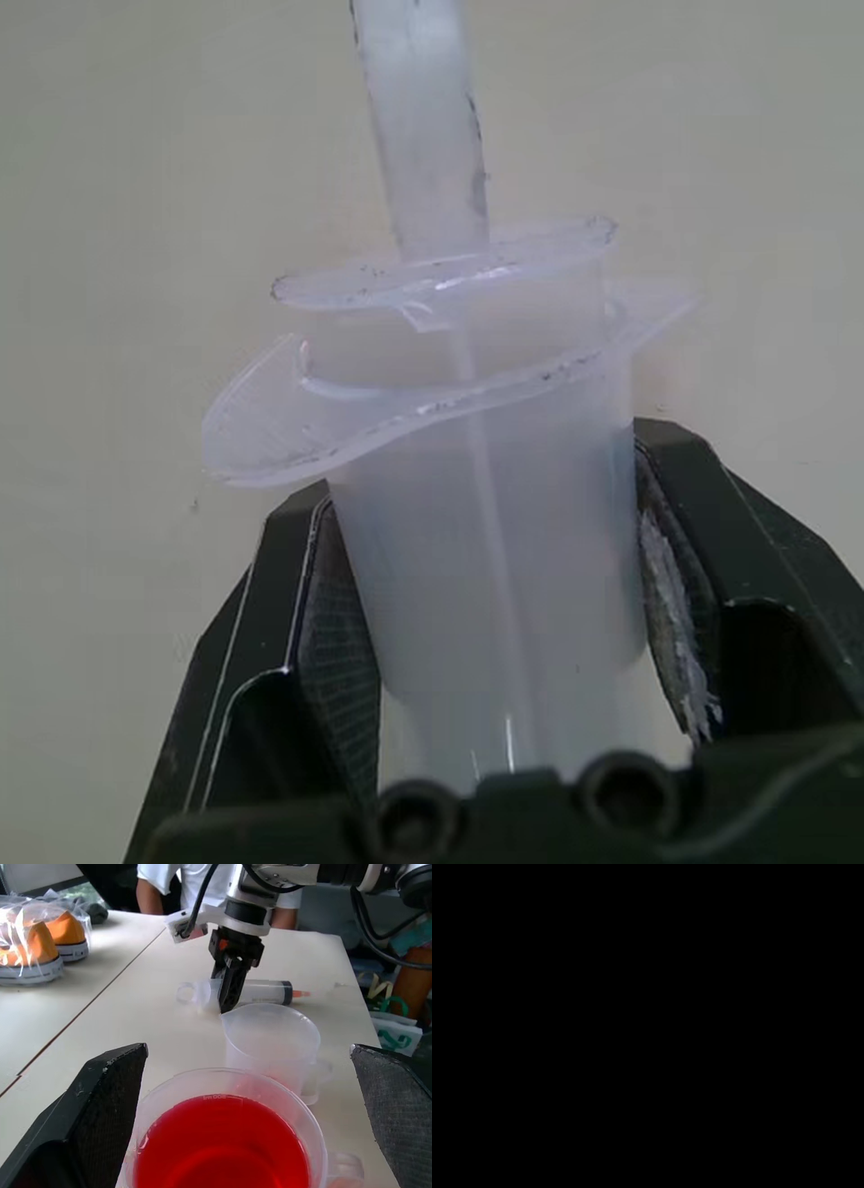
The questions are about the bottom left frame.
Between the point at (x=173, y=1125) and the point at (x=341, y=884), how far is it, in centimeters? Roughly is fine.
27 cm

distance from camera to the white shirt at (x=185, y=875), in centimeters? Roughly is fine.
93 cm

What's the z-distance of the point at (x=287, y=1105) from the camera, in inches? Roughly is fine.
6 in

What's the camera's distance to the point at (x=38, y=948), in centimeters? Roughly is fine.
40 cm

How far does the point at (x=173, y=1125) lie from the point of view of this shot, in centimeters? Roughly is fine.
17 cm

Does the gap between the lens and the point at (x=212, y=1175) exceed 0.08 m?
yes

